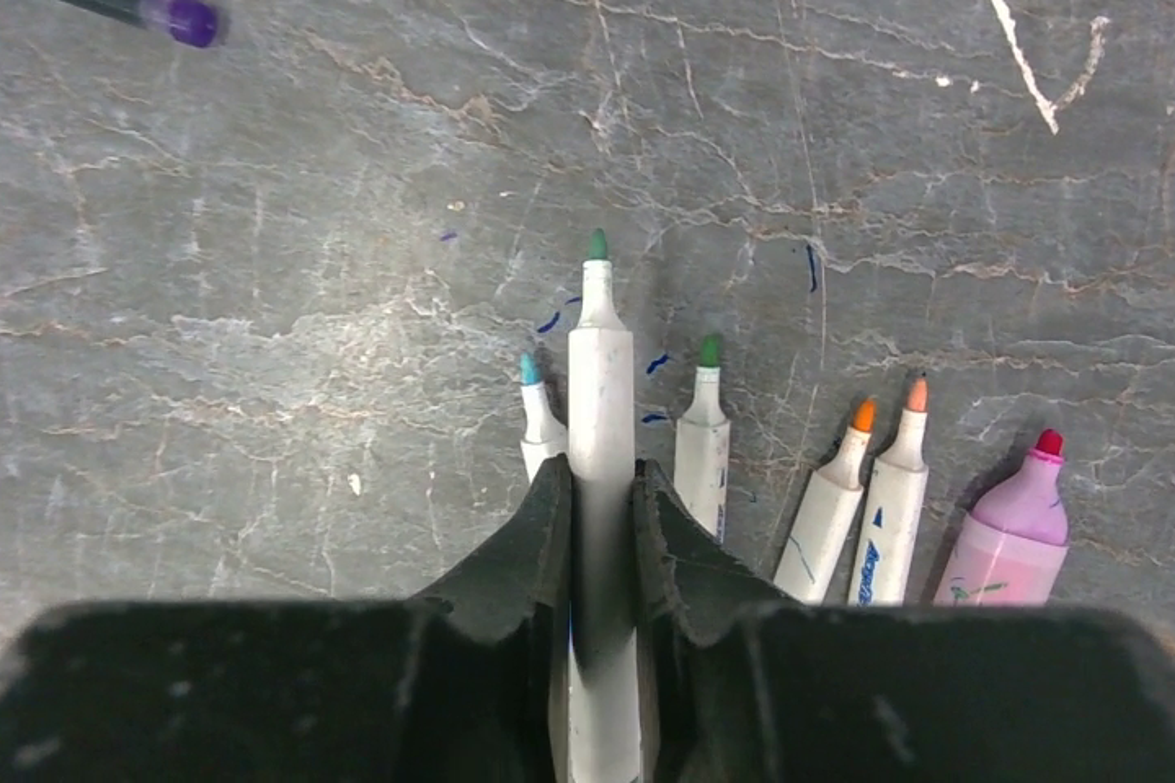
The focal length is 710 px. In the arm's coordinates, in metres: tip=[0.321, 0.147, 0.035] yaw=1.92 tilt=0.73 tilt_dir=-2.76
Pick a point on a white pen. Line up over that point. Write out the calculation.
White pen: pixel (601, 392)
Going straight down, the gripper lands at: (607, 473)
Gap right in the image ≈ -0.001 m
Gap up in the image ≈ 0.017 m
Image right, in the arm's axes = (cos(yaw), sin(yaw)) = (cos(1.92), sin(1.92)) = (-0.342, 0.940)
Image up, in the arm's axes = (-sin(yaw), cos(yaw)) = (-0.940, -0.342)
Move = gap right × image right + gap up × image up = -0.001 × (-0.342, 0.940) + 0.017 × (-0.940, -0.342) = (-0.016, -0.007) m
Goal = tip + move = (0.321, 0.147) + (-0.016, -0.007) = (0.305, 0.140) m
Distance to move = √((-0.016)² + (-0.007)²) = 0.017 m
Lined up to begin with (within 0.02 m)? 0.017 < 0.02, so yes
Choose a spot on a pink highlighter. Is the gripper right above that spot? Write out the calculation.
Pink highlighter: pixel (1012, 530)
Going straight down, the gripper lands at: (607, 473)
Gap right in the image ≈ 0.093 m
Gap up in the image ≈ -0.018 m
Image right, in the arm's axes = (cos(yaw), sin(yaw)) = (cos(1.92), sin(1.92)) = (-0.342, 0.940)
Image up, in the arm's axes = (-sin(yaw), cos(yaw)) = (-0.940, -0.342)
Move = gap right × image right + gap up × image up = 0.093 × (-0.342, 0.940) + (-0.018) × (-0.940, -0.342) = (-0.015, 0.094) m
Goal = tip + move = (0.321, 0.147) + (-0.015, 0.094) = (0.306, 0.241) m
Distance to move = √((-0.015)² + 0.094²) = 0.095 m
Lined up (within 0.02 m)? 0.095 ≥ 0.02, so no
